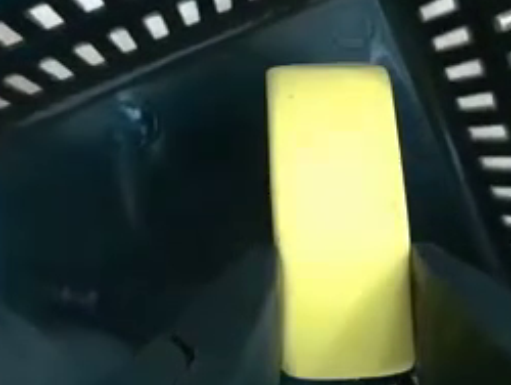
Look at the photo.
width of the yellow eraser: 21 millimeters
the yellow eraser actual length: 52 millimeters
